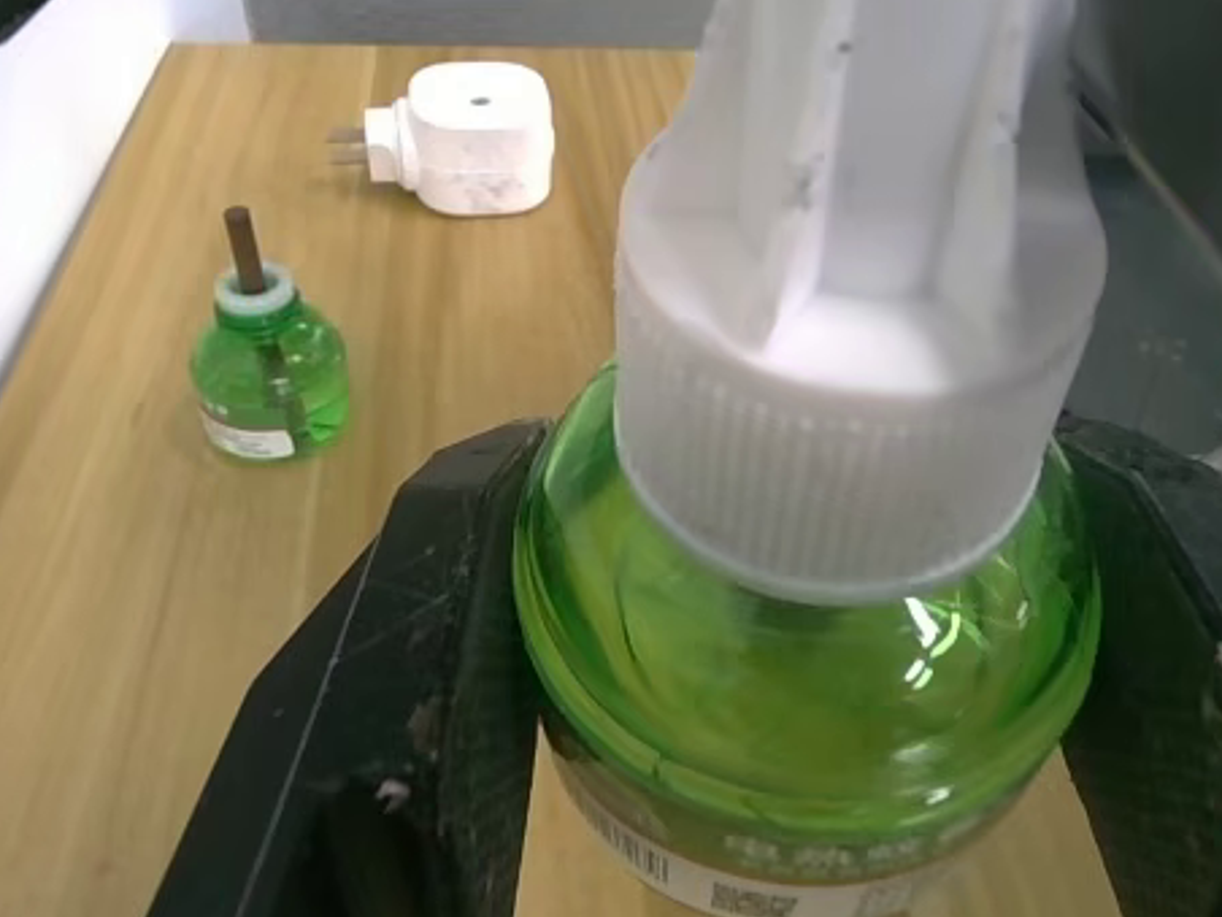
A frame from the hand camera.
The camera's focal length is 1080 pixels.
Q: I'm curious how wide the capless liquid bottle is. I need it in inches.
A: 1.4
Q: Can you tell me whether the capless liquid bottle or the white cap is closer to the camera?
A: white cap
Q: How far into the scene is the white mosquito repellent heater, counting from the camera in inches?
A: 14.9
Q: The white mosquito repellent heater width in inches?
A: 2.2
Q: Distance from the capless liquid bottle to the white cap in inches?
A: 10.1
